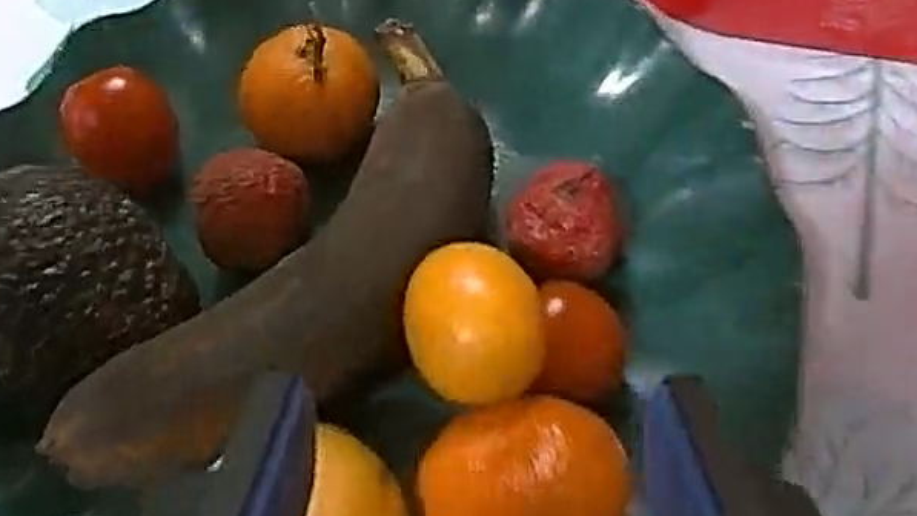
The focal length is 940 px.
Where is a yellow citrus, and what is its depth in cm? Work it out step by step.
Pixel: (472, 323)
Edges: (461, 243), (488, 407)
Size in pixels = √((488 - 461)² + (407 - 243)²) = 166 px
Actual size ≈ 3.5 cm
Distance = focal length · actual size / size in pixels = 940 · 3.5 / 166 = 19.8 cm
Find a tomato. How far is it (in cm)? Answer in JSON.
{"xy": [119, 128], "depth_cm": 25.0}
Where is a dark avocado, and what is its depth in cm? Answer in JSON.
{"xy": [77, 281], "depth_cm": 19.6}
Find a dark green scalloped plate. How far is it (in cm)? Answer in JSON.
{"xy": [722, 174], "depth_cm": 23.8}
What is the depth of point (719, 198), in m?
0.236
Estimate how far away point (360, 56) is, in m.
0.257
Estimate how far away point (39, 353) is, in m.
0.192
